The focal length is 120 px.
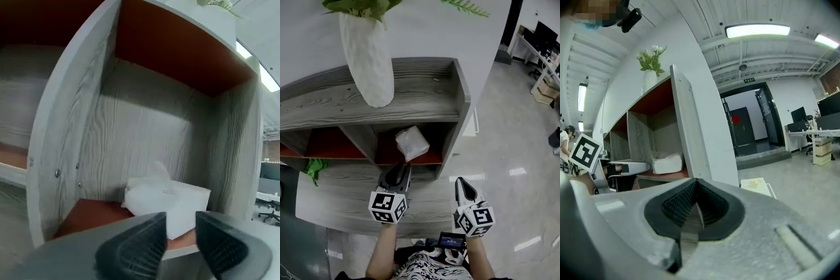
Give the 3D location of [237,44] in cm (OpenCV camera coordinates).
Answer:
(92.1, -108.9, 88.3)

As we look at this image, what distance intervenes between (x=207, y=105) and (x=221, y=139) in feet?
0.310

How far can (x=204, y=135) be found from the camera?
249 mm

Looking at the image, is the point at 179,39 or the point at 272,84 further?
the point at 272,84

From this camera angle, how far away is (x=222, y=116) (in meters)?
0.217

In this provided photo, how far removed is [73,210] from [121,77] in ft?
0.747

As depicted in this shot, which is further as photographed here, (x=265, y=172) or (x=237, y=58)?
(x=265, y=172)

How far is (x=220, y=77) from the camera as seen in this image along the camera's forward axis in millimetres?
190

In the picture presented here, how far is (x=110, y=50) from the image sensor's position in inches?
7.39

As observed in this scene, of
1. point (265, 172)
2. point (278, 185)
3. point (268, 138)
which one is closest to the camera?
point (278, 185)

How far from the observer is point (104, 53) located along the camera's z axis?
0.558 feet

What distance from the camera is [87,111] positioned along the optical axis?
0.180 m

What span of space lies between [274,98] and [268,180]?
5.578 ft

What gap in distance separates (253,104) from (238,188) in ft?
0.486

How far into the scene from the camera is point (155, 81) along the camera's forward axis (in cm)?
24.1

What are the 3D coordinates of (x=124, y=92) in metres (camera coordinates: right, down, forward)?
(-0.031, -0.086, 0.229)

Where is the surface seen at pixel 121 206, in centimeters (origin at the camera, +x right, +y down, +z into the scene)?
(-3.6, 10.6, 19.2)

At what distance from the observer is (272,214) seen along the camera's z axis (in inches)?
51.81

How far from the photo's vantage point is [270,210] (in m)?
1.625

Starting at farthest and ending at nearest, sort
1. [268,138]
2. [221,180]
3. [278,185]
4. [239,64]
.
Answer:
[268,138] > [278,185] > [221,180] > [239,64]

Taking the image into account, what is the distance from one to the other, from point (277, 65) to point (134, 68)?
2.429m

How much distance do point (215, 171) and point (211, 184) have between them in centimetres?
2.9

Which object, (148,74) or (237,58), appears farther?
(148,74)
